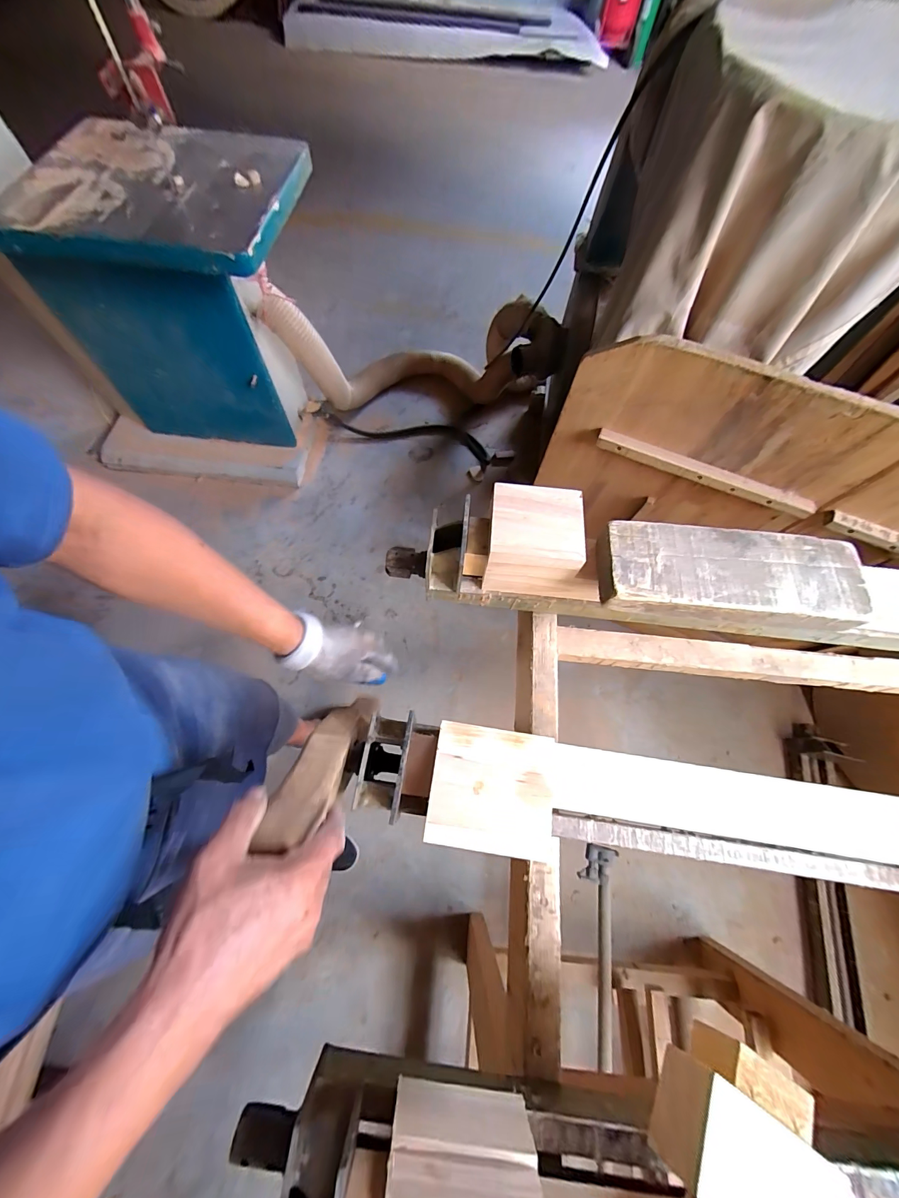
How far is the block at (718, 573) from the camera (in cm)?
48.6
